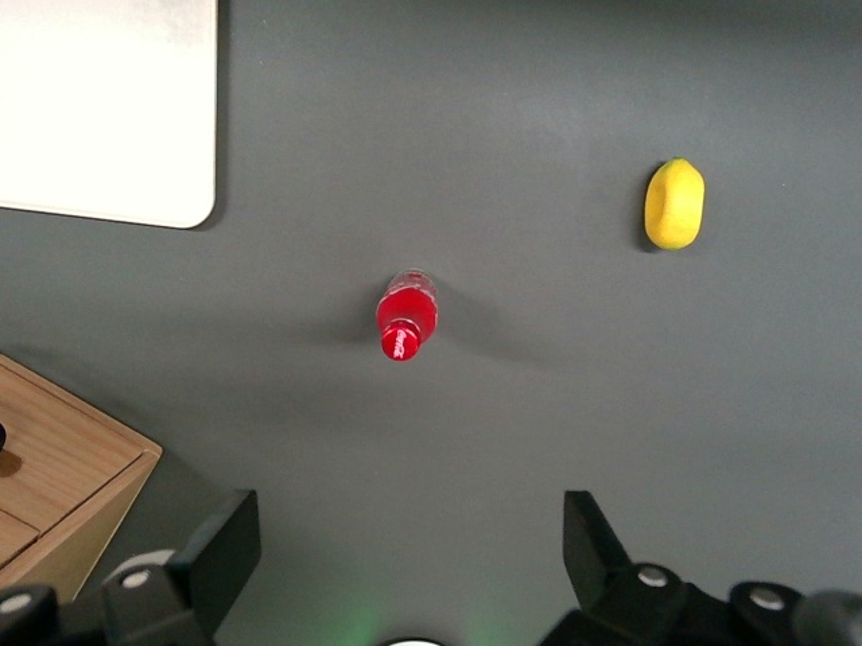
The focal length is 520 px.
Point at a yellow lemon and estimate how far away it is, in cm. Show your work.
Location: (675, 205)
Opposite edges: (669, 249), (679, 158)
Span in the image = √((679 - 669)² + (249 - 158)²) = 92 px
True span ≈ 8.6 cm
Depth = focal length · true span / span in the image = 520 · 8.6 / 92 = 48.6 cm
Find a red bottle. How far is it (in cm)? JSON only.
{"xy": [404, 314], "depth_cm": 40.2}
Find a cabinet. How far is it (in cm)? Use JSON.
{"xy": [61, 486], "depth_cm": 47.7}
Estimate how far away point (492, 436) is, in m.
0.593
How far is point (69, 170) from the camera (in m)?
0.520
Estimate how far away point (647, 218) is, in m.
0.514
